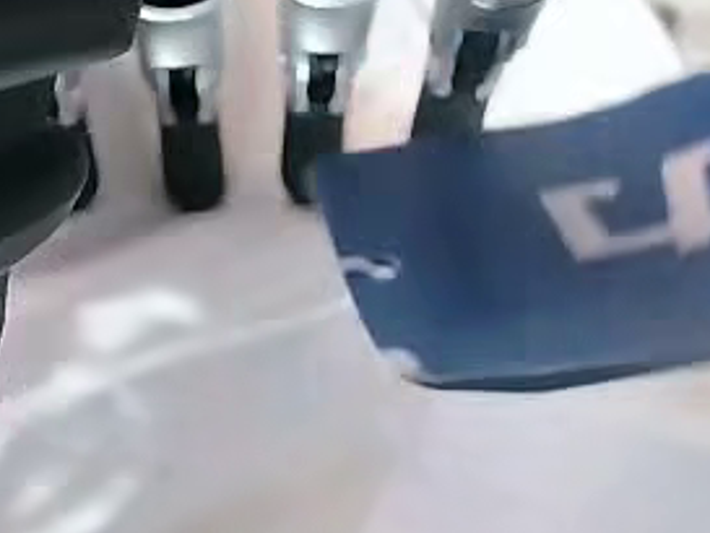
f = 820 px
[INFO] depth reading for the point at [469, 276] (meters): 0.135
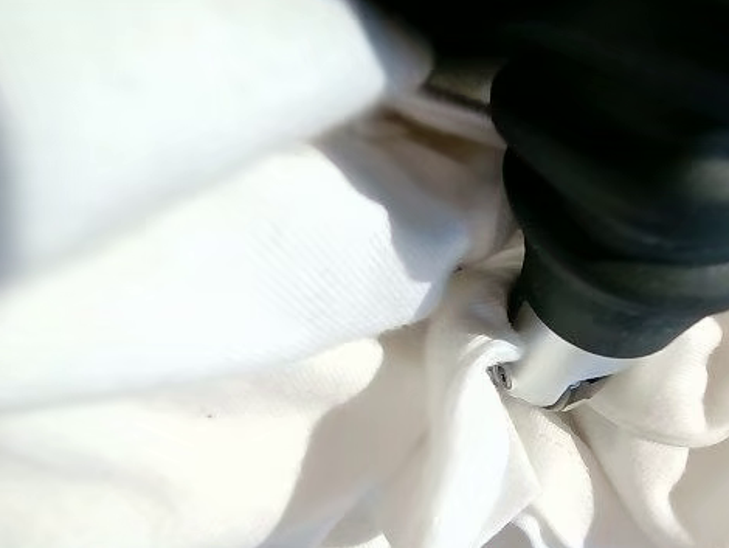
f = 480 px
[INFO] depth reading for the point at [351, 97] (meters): 0.077
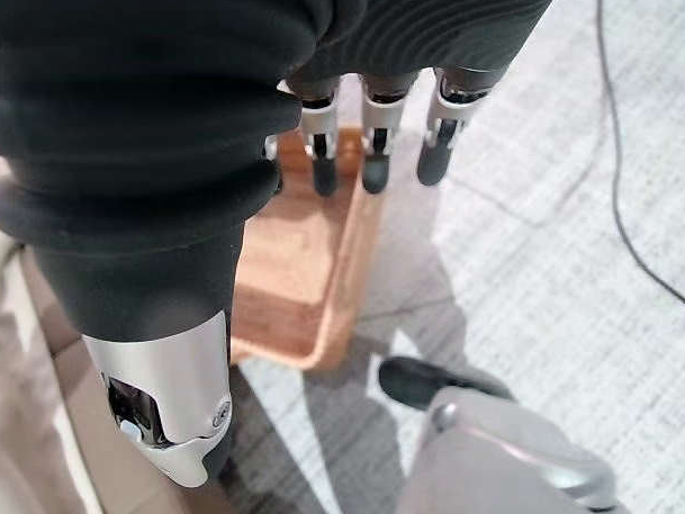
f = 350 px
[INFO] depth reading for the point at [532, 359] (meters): 0.529
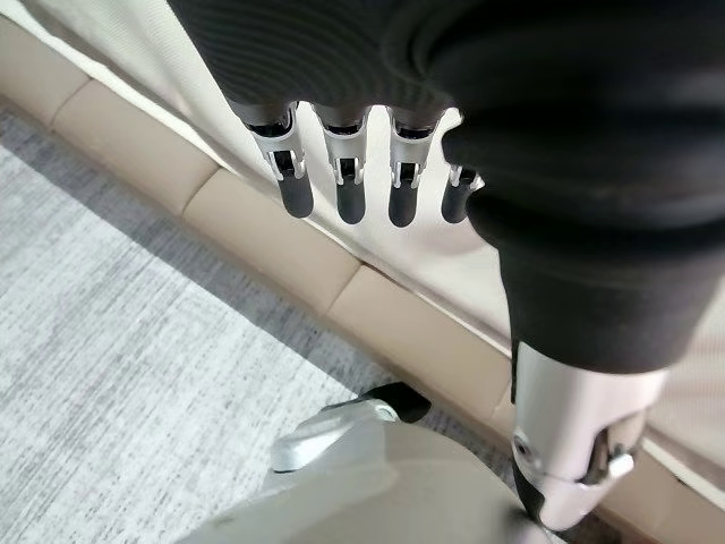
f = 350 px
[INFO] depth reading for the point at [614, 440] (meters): 0.069
